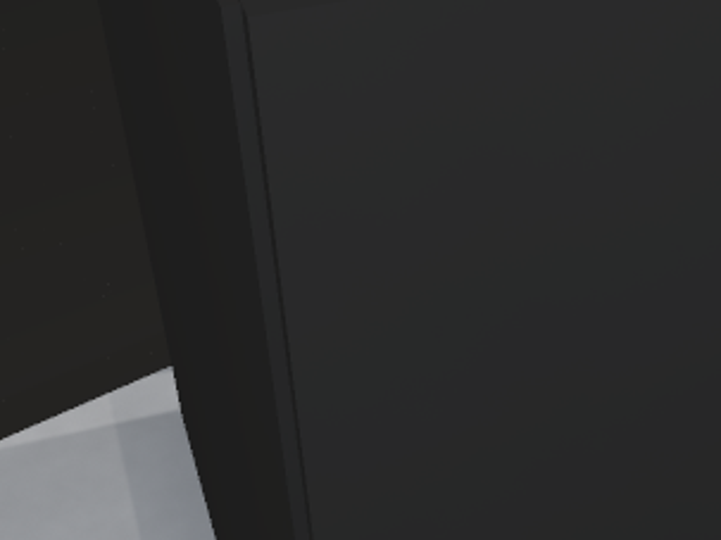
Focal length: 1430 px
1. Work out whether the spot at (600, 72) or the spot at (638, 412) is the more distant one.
the spot at (638, 412)
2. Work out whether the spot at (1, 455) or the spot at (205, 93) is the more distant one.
the spot at (1, 455)
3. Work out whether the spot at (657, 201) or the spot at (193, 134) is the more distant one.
the spot at (193, 134)
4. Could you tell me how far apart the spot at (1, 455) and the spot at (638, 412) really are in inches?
approx. 25.0 inches
